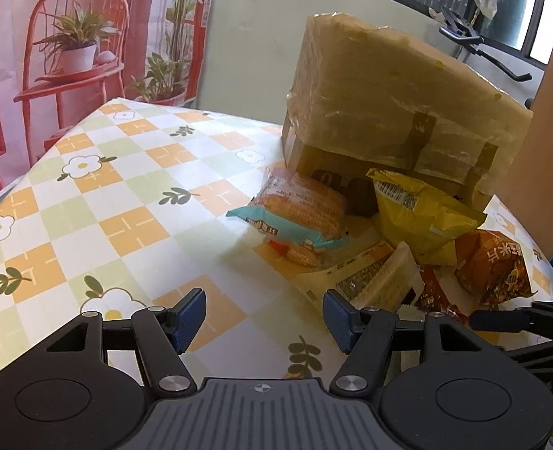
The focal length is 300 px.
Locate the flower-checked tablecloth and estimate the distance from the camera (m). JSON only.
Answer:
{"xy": [108, 201], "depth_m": 0.281}

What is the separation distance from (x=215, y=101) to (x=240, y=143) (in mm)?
1312

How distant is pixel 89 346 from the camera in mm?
67

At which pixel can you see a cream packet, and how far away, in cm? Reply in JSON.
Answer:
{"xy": [365, 278], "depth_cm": 24.6}

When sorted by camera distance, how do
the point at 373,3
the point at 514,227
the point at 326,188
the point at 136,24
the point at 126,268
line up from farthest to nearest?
1. the point at 373,3
2. the point at 136,24
3. the point at 514,227
4. the point at 326,188
5. the point at 126,268

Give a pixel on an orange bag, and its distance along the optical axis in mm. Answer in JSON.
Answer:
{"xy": [489, 270], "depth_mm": 264}

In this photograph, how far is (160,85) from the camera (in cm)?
109.5

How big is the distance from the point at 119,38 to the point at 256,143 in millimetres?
784

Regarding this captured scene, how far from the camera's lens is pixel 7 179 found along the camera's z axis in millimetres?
605

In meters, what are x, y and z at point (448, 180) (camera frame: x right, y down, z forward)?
(0.209, -0.054, 0.320)

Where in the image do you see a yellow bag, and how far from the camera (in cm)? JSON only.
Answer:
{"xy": [421, 209], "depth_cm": 25.9}

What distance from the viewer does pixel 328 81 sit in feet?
0.845

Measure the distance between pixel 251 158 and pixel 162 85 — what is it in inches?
37.85

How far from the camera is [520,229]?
482 mm

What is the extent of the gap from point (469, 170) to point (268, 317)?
0.953 feet

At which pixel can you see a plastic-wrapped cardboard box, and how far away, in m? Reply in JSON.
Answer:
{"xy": [397, 113], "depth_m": 0.270}

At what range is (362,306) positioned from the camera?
213 mm

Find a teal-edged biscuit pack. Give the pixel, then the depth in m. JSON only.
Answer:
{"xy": [297, 205], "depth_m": 0.269}

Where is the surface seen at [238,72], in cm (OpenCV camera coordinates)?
(-20.2, -83.2, 148.0)

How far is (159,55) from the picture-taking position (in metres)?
0.993

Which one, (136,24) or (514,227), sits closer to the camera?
(514,227)

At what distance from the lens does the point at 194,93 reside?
4.354 ft
